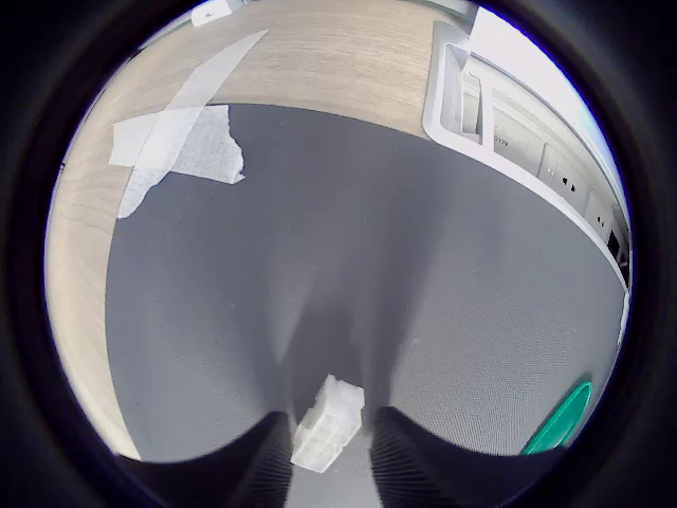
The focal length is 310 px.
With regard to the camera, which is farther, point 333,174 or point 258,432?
point 333,174

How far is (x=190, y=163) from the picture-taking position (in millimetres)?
89

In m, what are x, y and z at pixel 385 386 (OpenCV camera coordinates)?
(0.013, 0.038, 0.083)

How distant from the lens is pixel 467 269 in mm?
85

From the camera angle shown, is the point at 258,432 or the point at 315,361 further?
the point at 315,361

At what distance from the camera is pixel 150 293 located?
0.285 feet

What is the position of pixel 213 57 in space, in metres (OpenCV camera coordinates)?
(-0.066, -0.106, 0.093)

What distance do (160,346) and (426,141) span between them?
0.120 metres

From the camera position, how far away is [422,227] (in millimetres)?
85

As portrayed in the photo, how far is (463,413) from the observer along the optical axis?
0.082m

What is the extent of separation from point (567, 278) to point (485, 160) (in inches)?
2.41

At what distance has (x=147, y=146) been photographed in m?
0.091

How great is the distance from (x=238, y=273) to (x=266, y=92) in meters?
0.067

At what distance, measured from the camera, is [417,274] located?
0.278 feet

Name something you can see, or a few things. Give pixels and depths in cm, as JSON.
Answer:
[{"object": "white terminal", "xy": [329, 423], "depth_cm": 7.0}]

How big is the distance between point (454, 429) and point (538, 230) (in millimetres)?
79

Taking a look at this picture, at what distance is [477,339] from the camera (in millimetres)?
83
